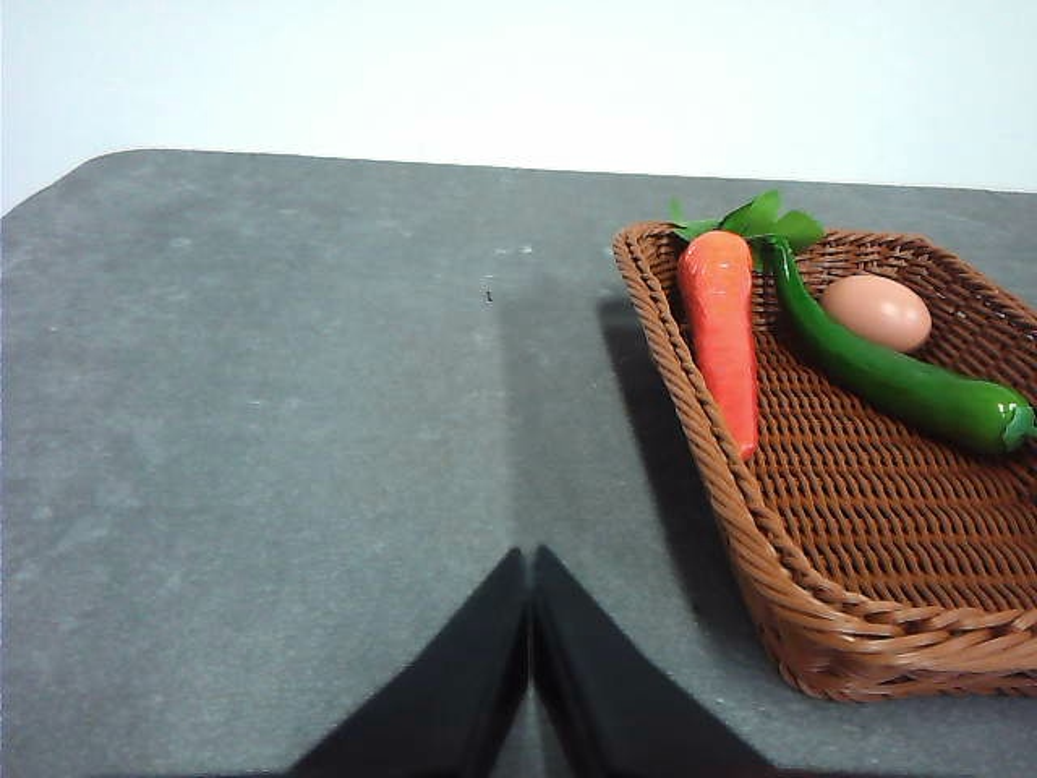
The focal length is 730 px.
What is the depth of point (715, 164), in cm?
74.8
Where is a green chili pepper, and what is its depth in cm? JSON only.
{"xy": [883, 371], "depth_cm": 36.1}
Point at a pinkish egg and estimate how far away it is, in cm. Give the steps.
Pixel: (875, 313)
Edges: (831, 285), (929, 334)
Size in pixels = sqrt((929 - 831)**2 + (334 - 285)**2) = 110 px
Real size ~ 5.7 cm
Distance = focal length * real size / size in pixels = 730 * 5.7 / 110 = 37.8 cm
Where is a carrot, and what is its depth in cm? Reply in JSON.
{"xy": [720, 334], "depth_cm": 35.1}
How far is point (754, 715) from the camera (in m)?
0.24
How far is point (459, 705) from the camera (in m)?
0.08
